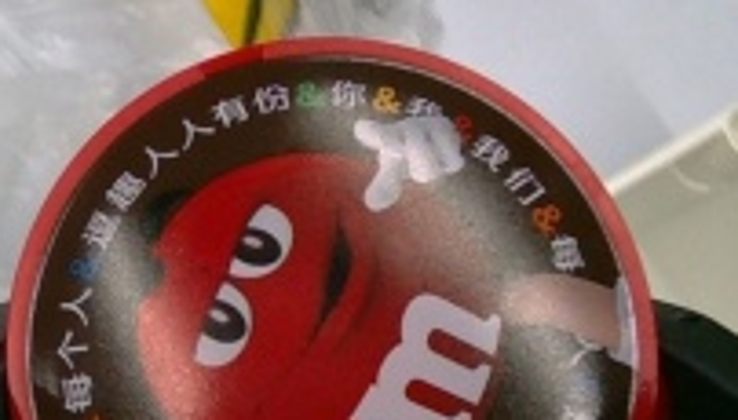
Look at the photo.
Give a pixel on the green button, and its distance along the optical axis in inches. Not in this picture
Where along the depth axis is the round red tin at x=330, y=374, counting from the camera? 3.0 inches
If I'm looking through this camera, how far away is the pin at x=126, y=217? No pin in view
